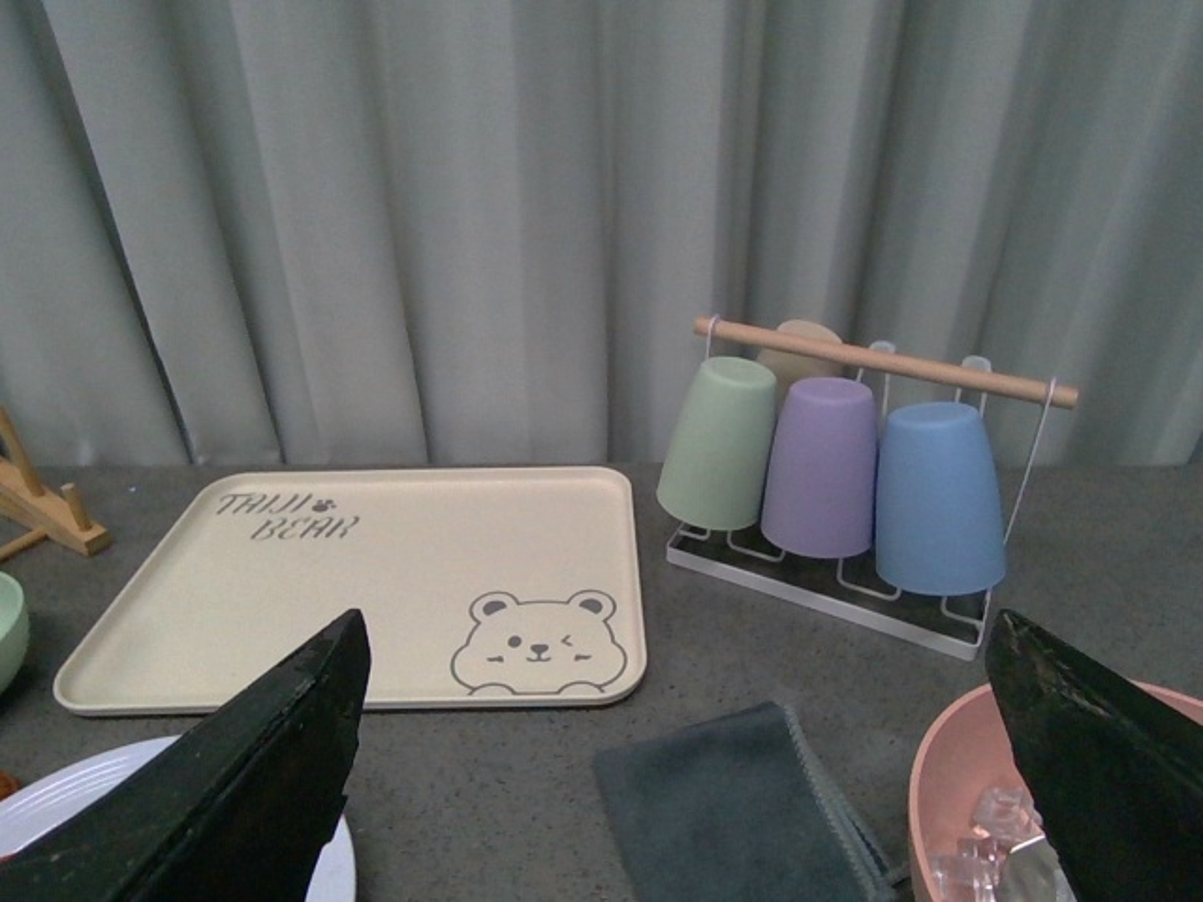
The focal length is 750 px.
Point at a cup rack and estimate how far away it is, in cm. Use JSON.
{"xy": [846, 590], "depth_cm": 54.0}
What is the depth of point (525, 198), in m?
0.588
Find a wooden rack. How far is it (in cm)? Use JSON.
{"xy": [61, 517], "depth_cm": 60.3}
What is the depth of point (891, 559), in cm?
47.9
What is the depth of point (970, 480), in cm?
44.4
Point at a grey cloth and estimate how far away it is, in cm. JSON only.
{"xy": [724, 808], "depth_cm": 39.4}
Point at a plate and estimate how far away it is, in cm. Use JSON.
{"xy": [31, 812], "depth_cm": 37.7}
